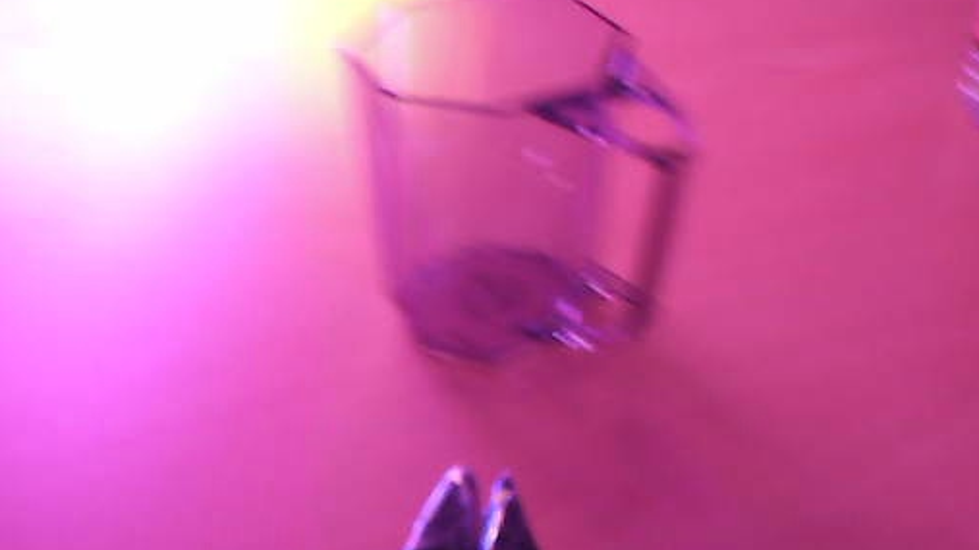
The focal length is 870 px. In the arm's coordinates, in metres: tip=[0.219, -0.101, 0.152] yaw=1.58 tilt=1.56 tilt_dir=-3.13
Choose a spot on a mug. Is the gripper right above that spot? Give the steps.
Mug: at (514, 174)
Where the gripper would land: below the picture
Gap right in the picture ≈ -0.009 m
Gap up in the picture ≈ 0.141 m
Picture right, in the arm's axes = (cos(yaw), sin(yaw)) = (cos(1.58), sin(1.58)) = (-0.009, 1.000)
Picture up, in the arm's axes = (-sin(yaw), cos(yaw)) = (-1.000, -0.009)
Move = gap right × picture right + gap up × picture up = -0.009 × (-0.009, 1.000) + 0.141 × (-1.000, -0.009) = (-0.141, -0.010) m
New position = tip + move = (0.219, -0.101) + (-0.141, -0.010) = (0.078, -0.111) m
Distance to move = √((-0.141)² + (-0.010)²) = 0.141 m
Lined up (within 0.02 m)? 0.141 ≥ 0.02, so no
